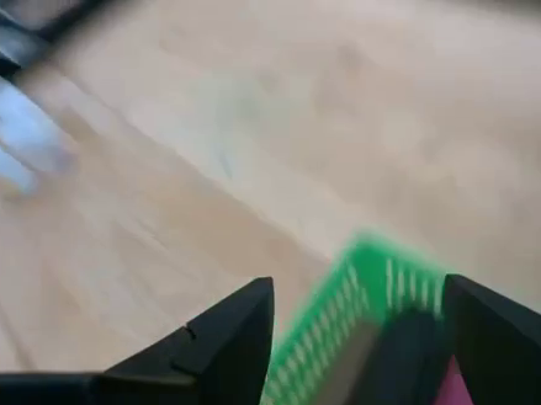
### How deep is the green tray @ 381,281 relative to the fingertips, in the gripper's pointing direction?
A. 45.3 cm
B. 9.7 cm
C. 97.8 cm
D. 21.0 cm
B

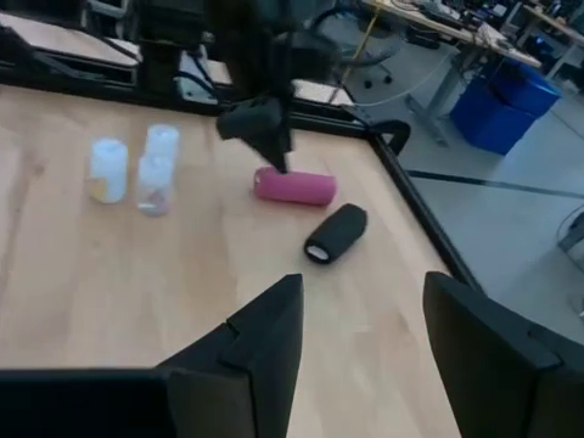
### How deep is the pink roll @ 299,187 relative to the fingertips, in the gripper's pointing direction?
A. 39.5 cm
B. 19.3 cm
A

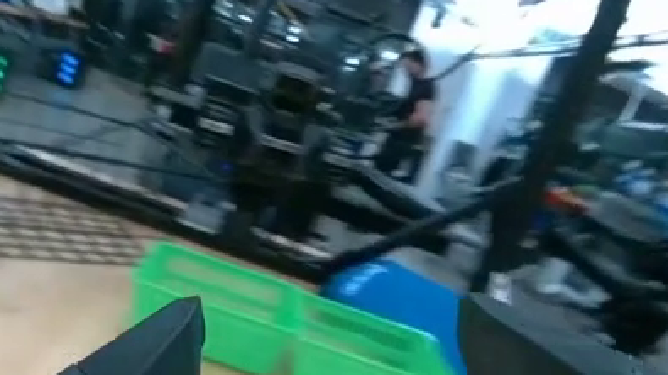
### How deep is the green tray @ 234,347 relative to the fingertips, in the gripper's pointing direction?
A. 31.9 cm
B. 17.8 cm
A

